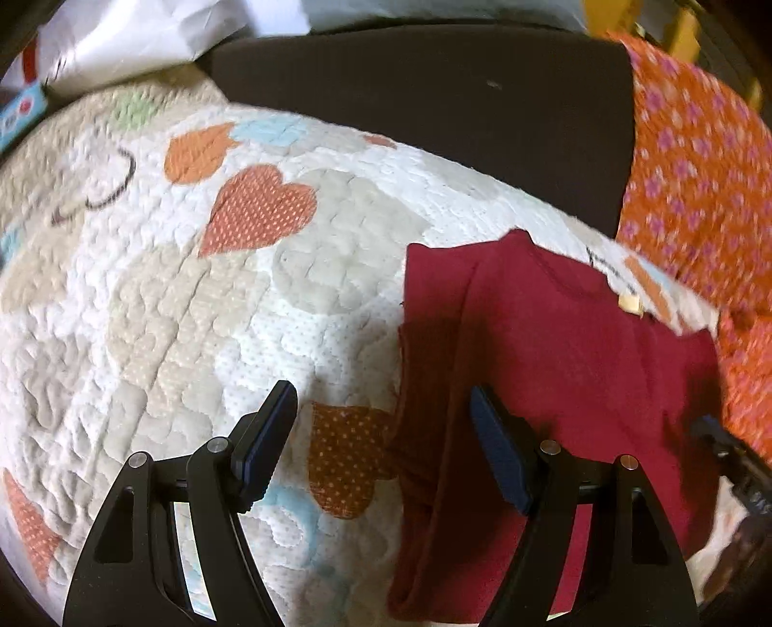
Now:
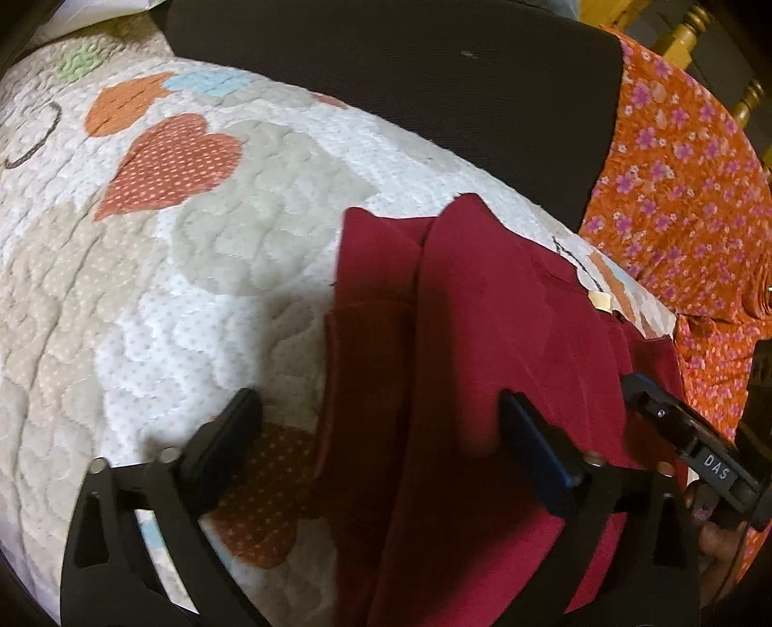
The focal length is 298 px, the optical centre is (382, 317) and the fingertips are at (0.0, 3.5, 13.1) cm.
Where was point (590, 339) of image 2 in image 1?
[620, 340]
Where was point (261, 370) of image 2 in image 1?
[352, 367]
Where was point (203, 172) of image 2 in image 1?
[288, 217]
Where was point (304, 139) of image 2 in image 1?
[366, 183]
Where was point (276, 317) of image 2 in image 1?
[361, 329]
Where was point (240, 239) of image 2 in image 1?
[327, 271]
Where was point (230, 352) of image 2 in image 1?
[327, 355]
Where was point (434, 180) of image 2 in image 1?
[477, 209]
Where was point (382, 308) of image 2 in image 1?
[440, 318]
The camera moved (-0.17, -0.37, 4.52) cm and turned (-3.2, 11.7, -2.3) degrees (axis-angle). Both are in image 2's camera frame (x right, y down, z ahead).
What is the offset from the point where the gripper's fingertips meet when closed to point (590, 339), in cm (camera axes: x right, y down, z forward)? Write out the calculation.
Same point in image 1: (620, 340)
Lens distortion: too large to triangulate
Depth ~ 15.4 cm
Right of the camera ~ 13.2 cm
Down from the camera ~ 1.4 cm
From the fingertips = (right, down, depth) - fingertips = (13.2, 1.4, 15.4) - (0.0, 3.5, 13.1) = (13.2, -2.1, 2.3) cm
Is that point where the fingertips would close? no
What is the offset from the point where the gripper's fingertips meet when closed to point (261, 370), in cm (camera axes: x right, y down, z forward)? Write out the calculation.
Same point in image 1: (352, 367)
Lens distortion: too large to triangulate
Depth ~ 11.4 cm
Right of the camera ~ -5.0 cm
Down from the camera ~ 2.2 cm
From the fingertips = (right, down, depth) - fingertips = (-5.0, 2.2, 11.4) - (0.0, 3.5, 13.1) = (-5.0, -1.3, -1.7) cm
Is that point where the fingertips would close? maybe
